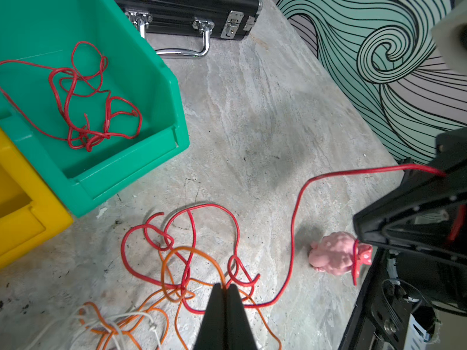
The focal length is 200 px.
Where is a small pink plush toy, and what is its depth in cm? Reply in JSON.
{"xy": [338, 255], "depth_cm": 21.7}
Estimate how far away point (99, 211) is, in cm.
18.6
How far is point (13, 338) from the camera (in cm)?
13.9
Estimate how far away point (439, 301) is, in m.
0.256
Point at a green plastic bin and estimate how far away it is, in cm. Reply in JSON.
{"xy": [34, 32], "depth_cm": 18.6}
